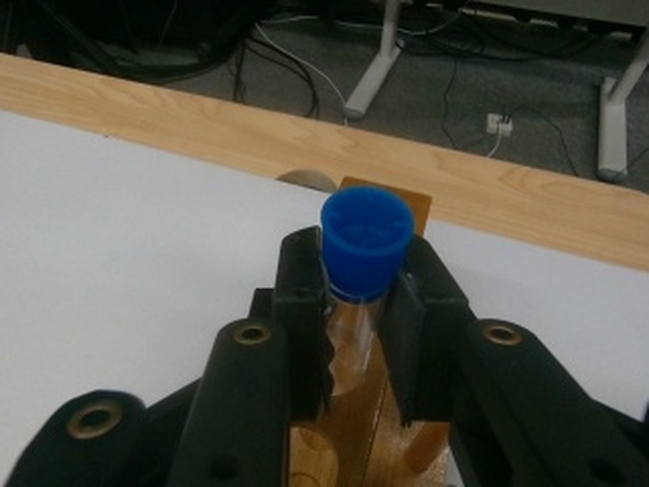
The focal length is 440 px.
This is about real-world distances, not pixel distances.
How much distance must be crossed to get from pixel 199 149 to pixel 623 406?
313 mm

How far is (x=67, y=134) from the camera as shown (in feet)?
1.06

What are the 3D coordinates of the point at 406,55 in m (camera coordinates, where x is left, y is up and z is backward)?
(-0.303, 0.695, -1.640)

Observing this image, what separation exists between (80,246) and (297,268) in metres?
0.22

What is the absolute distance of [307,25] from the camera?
5.889 ft

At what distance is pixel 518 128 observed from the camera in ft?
4.55

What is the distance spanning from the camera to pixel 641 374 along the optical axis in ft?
0.71

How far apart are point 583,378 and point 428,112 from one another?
4.341 ft

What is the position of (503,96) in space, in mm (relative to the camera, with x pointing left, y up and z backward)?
(-600, 493, -1494)

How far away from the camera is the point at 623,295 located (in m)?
0.24

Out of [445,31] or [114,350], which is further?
[445,31]

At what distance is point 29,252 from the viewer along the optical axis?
252mm

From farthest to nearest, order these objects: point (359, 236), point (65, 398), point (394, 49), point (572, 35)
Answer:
point (572, 35) > point (394, 49) > point (65, 398) > point (359, 236)

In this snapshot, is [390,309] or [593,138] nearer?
[390,309]

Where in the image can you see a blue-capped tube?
(366,248)

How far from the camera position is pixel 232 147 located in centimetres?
34.8

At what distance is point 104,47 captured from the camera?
4.637 feet

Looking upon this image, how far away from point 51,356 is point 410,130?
1.29m
